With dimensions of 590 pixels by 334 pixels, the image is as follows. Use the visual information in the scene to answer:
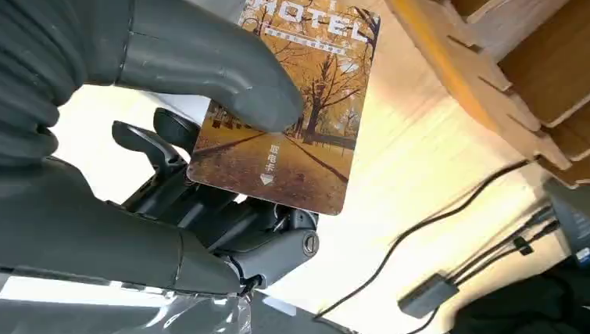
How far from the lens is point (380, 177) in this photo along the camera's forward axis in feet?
0.947

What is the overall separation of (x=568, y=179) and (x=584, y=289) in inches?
17.28

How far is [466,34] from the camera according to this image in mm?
139

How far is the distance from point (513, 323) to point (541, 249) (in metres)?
0.108

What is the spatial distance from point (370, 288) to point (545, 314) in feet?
0.855

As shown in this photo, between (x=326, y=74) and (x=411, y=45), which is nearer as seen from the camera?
(x=326, y=74)

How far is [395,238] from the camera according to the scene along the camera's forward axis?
350mm

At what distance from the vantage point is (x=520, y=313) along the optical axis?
0.455m

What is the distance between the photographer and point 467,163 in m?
0.312

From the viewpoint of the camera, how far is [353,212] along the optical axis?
30.5cm

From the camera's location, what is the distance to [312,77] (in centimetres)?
12.2

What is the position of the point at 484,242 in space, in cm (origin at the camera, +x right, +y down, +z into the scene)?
(23.0, 9.1, 41.2)

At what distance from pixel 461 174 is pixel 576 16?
0.559 ft

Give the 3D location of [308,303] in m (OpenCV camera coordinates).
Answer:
(0.015, 0.152, 0.376)

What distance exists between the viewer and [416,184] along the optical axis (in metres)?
0.308

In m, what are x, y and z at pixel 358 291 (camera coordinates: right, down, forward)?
(0.072, 0.141, 0.385)

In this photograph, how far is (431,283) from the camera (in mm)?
420

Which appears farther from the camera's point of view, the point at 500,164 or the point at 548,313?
the point at 548,313

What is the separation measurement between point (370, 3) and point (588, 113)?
12.4 cm

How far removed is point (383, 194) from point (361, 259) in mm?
90

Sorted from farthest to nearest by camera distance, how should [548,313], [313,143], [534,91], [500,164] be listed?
[548,313]
[500,164]
[534,91]
[313,143]

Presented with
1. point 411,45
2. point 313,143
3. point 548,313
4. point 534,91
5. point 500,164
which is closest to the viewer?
point 313,143
